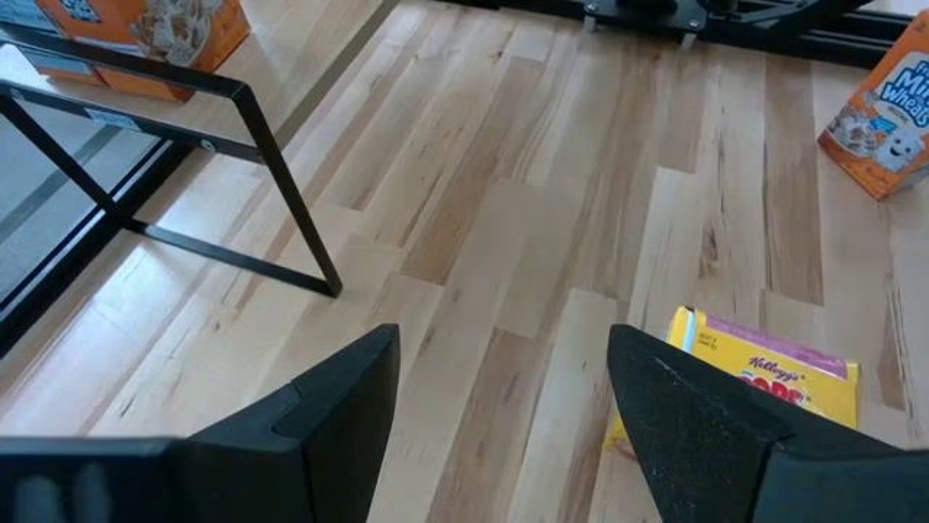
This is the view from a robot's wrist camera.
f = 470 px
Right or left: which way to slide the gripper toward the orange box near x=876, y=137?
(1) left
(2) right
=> (2)
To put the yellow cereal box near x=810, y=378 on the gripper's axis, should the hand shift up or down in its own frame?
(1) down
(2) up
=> (1)
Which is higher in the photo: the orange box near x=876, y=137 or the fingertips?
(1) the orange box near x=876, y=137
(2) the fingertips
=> (1)
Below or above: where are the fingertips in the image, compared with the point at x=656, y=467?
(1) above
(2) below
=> (1)
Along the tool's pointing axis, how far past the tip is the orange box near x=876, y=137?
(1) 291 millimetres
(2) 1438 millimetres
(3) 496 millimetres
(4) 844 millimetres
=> (1)
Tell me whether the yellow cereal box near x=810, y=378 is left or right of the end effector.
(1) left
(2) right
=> (2)
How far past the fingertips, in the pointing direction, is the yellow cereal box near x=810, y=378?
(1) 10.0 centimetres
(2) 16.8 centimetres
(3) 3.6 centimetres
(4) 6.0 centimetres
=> (4)
